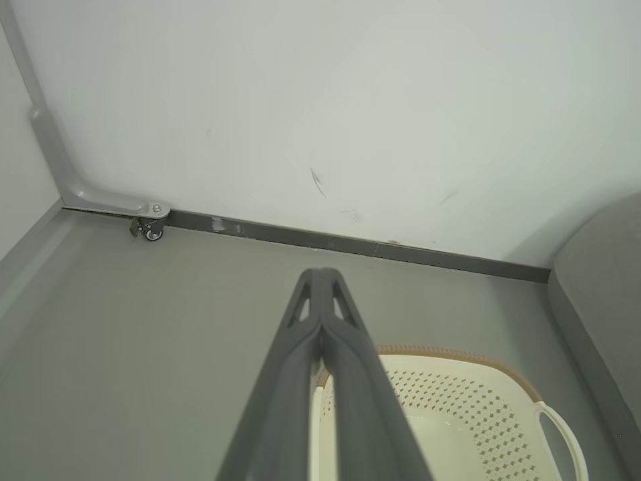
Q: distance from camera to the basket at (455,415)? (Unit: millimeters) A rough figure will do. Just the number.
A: 478
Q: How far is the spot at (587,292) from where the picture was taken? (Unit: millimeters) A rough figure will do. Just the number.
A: 560
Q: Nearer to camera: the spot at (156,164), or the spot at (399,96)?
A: spot at (399,96)
